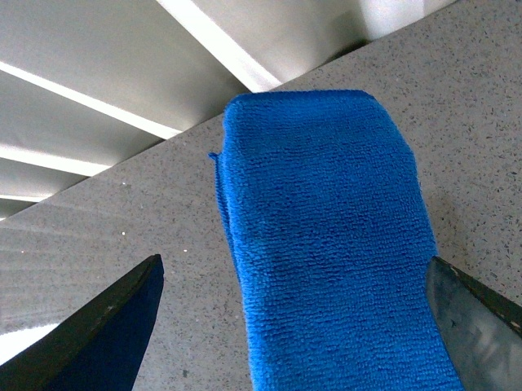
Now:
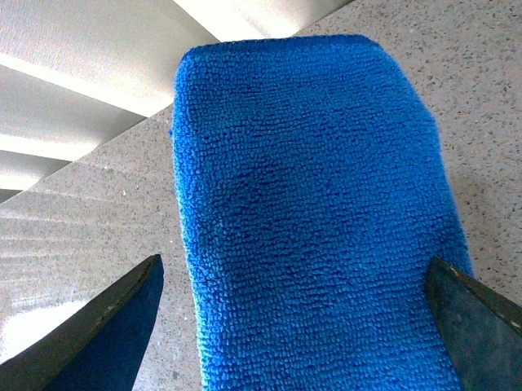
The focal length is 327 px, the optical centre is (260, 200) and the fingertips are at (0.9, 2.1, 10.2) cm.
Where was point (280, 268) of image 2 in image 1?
[306, 253]
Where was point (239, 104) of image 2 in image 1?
[274, 137]
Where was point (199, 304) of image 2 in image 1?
[247, 278]
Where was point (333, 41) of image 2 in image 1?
[341, 95]
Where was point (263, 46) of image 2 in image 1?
[291, 96]
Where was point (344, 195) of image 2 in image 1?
[350, 203]
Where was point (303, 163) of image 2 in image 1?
[321, 180]
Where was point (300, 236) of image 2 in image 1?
[320, 231]
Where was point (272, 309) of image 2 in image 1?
[301, 281]
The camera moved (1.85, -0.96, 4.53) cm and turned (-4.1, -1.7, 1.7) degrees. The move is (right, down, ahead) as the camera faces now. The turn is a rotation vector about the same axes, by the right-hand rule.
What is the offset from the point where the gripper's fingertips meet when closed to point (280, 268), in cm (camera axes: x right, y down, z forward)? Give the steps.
In image 1: (306, 253)
Lens distortion: small
Without the rotation = (306, 253) rotated by (4.1, 1.7, -1.7) degrees = (317, 228)
Parallax in y = 228 − 268 = -40 px
Pixels from centre = 228 − 200 = 28 px
Depth = (focal length × move down − pixels from centre × move ahead) ÷ parallax = (327 × (-0.96) − 28 × 4.53) ÷ (-40) = (-313.92 − 126.84) ÷ (-40) = -440.76 ÷ (-40) = 11.0 cm
Right of the camera = (x − centre x) × depth ÷ focal length = (280 − 260) × 11.0 ÷ 327 = 0.7 cm
Down from the camera = (y − centre y) × depth ÷ focal length = (268 − 200) × 11.0 ÷ 327 = 2.3 cm
From the fingertips = (right, down, depth) − fingertips = (0.7, 2.3, 11.0) − (0.9, 2.1, 10.2) = (-0.2, 0.2, 0.8) cm
Between the fingers? maybe
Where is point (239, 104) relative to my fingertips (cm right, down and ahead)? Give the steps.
In image 1: (274, 137)
Lens distortion: small
Without the rotation = (274, 137) rotated by (4.1, 1.7, -1.7) degrees = (282, 112)
Parallax in x = 282 − 239 = 43 px
Pixels from centre = 282 − 260 = 22 px
Depth = (focal length × move right − pixels from centre × move ahead) ÷ parallax = (327 × 1.85 − 22 × 4.53) ÷ 43 = (604.95 − 99.66) ÷ 43 = 505.29 ÷ 43 = 11.8 cm
Right of the camera = (x − centre x) × depth ÷ focal length = (239 − 260) × 11.8 ÷ 327 = -0.8 cm
Down from the camera = (y − centre y) × depth ÷ focal length = (104 − 200) × 11.8 ÷ 327 = -3.5 cm
From the fingertips = (right, down, depth) − fingertips = (-0.8, -3.5, 11.8) − (0.9, 2.1, 10.2) = (-1.7, -5.6, 1.6) cm
Between the fingers? no
